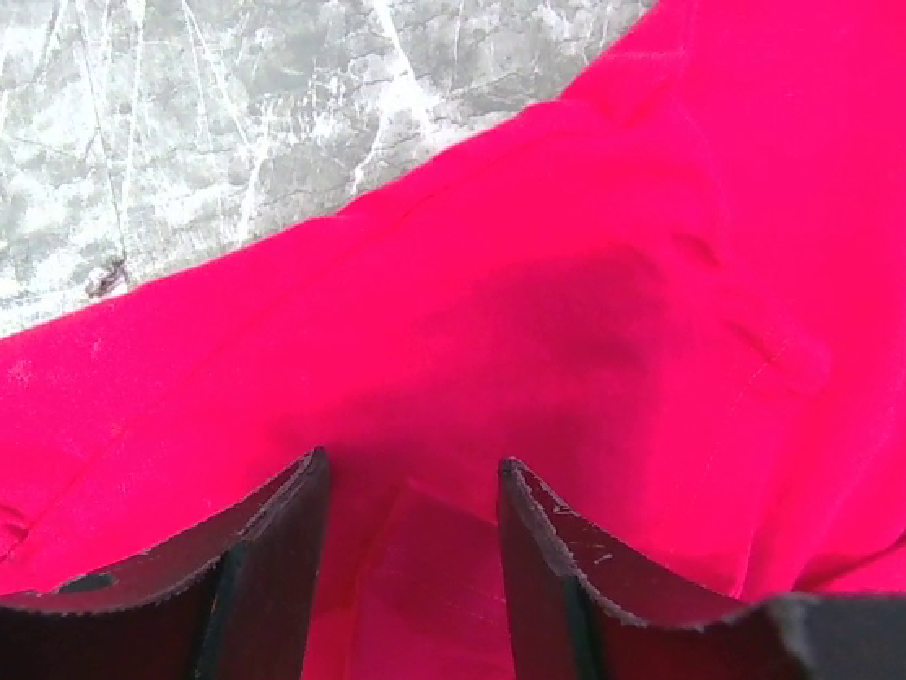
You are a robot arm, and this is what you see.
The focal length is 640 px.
the cloth located at 672,292 sideways correction (centimeters; positive means right) = 6.6
